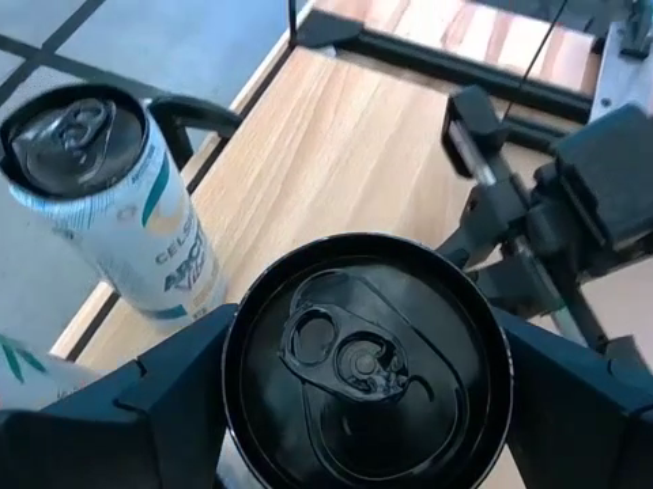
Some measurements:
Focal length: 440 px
point <543, 371> z distance from camera (mm): 78
depth separation point <475, 385> to point <48, 160> (mm): 62
real distance point <618, 117> to point <48, 160> (mm): 215
estimated depth of point <110, 87> (mm): 161
estimated 3D distance, point <543, 371> to point <309, 37> (mm): 429
point <475, 385> / point <110, 87> distance (mm): 158
